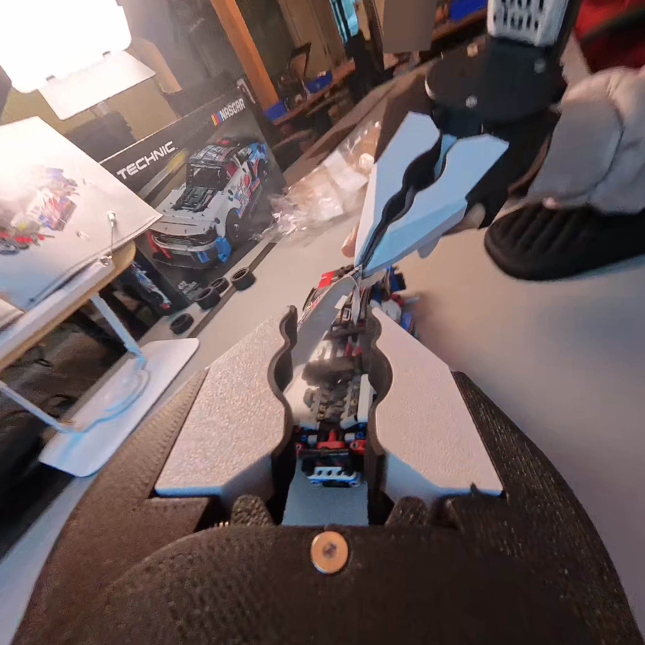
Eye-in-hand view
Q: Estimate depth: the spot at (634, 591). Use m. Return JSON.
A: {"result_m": 0.14}
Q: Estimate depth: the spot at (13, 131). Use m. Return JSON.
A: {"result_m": 0.44}
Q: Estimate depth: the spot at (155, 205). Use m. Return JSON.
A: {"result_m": 0.57}
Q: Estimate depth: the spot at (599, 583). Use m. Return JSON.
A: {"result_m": 0.05}
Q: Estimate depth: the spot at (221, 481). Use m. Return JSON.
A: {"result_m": 0.06}
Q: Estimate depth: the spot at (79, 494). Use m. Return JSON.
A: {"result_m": 0.35}
